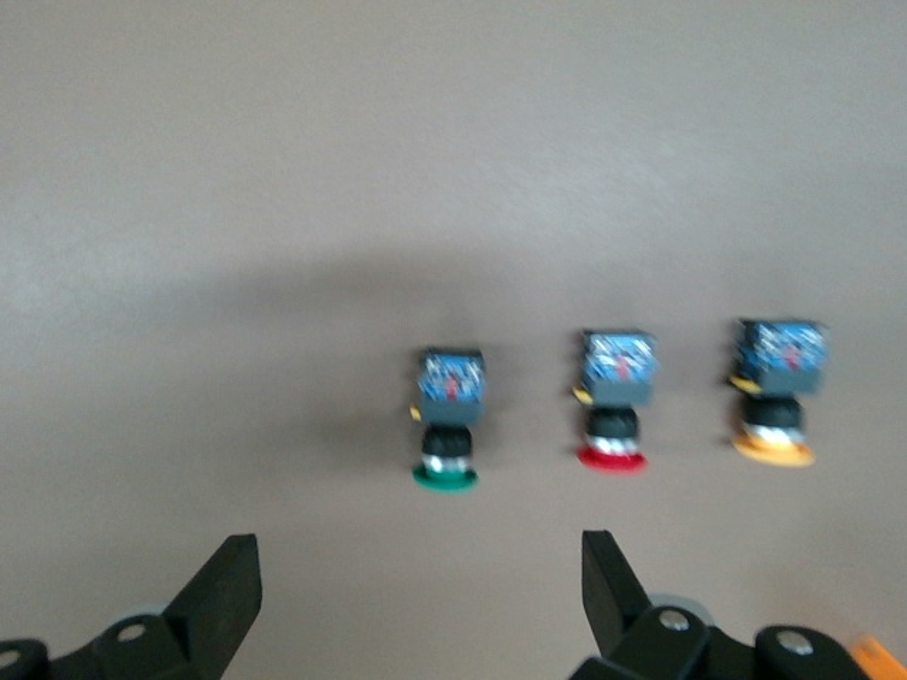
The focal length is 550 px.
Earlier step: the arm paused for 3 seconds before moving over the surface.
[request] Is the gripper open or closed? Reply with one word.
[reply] Open
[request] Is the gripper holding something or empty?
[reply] Empty
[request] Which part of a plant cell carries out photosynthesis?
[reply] The chloroplast
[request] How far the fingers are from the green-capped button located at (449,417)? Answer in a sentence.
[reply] The green-capped button located at (449,417) sits 14.1 cm from the gripper's fingertips.
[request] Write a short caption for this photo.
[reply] Small devices on a pale surface
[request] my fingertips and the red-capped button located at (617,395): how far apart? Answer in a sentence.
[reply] The red-capped button located at (617,395) lies roughly 16.6 cm from the fingertips.
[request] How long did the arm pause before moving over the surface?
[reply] The arm paused for 3 seconds.
